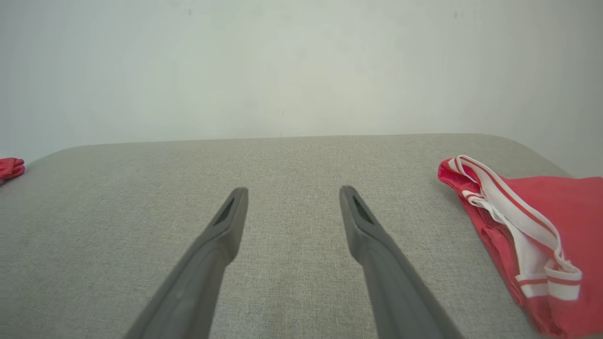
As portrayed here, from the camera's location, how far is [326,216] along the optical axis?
0.828 feet

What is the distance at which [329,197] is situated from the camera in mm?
276

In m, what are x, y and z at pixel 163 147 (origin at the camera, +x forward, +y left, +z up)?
(0.455, 0.276, 0.079)

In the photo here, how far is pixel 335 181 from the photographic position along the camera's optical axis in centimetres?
30.1

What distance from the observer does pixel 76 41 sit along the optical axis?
55.8 centimetres

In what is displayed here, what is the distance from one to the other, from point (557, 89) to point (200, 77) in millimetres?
836

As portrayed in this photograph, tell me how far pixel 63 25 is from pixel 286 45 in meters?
0.574

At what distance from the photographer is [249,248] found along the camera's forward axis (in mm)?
226

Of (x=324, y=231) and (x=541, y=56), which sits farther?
(x=541, y=56)

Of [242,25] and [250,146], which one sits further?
[242,25]

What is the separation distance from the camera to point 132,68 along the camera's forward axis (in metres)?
0.580

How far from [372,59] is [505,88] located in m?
0.310

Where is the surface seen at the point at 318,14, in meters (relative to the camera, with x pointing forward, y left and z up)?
(0.478, -0.033, 0.362)

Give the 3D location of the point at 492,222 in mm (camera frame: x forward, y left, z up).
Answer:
(217, -182, -34)

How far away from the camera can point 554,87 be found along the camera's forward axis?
0.490 meters

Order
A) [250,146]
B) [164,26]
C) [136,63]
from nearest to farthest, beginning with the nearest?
1. [250,146]
2. [164,26]
3. [136,63]

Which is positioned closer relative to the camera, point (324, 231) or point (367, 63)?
point (324, 231)

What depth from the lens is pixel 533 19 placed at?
17.02 inches

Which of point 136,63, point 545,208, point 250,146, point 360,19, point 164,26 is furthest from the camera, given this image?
point 136,63

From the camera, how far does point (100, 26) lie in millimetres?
534

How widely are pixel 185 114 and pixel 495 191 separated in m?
0.683

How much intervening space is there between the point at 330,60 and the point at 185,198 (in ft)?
1.418

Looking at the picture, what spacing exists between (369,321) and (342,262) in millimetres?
51
